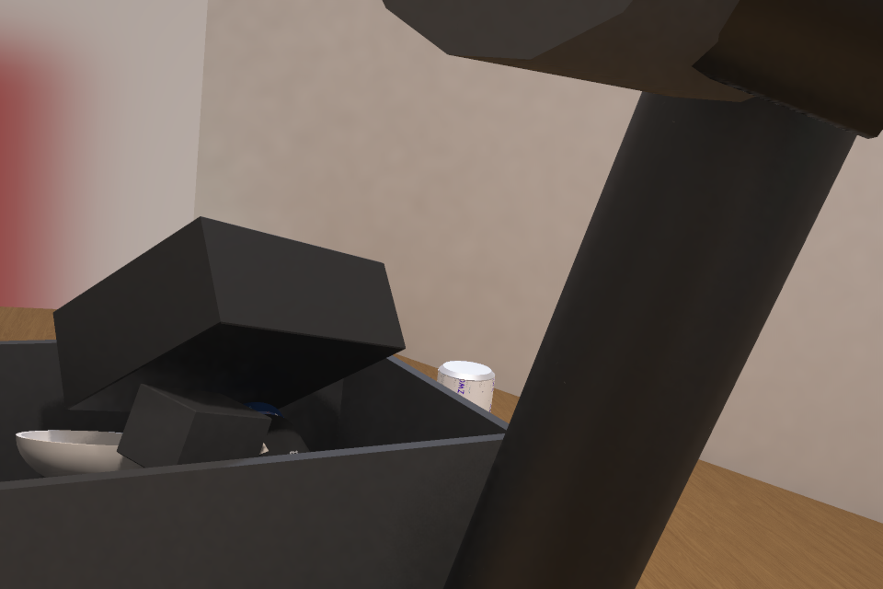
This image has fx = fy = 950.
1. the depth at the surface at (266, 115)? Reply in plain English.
5418 mm or so.
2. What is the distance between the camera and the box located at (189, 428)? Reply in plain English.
The box located at (189, 428) sits about 546 mm away.
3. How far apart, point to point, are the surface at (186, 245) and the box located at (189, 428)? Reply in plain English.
It comes to 106 mm.
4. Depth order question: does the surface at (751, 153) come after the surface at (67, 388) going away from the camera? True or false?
false
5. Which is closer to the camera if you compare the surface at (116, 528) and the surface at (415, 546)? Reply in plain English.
the surface at (116, 528)
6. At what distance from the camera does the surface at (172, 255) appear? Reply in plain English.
The depth is 557 mm.
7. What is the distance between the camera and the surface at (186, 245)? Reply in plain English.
About 551 mm from the camera.
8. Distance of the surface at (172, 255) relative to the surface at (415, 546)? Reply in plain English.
That's roughly 226 mm.
